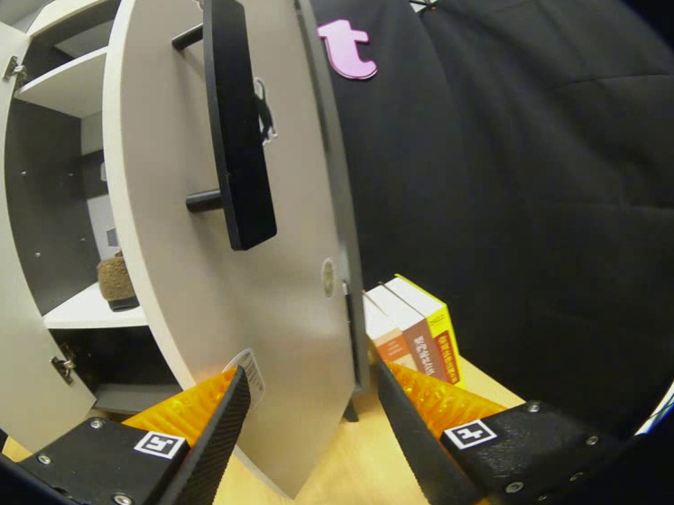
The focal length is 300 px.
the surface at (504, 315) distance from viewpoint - 91.4 centimeters
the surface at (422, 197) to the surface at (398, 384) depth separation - 76.0 centimeters
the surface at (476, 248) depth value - 95.8 centimeters
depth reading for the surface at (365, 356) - 40.6 centimeters
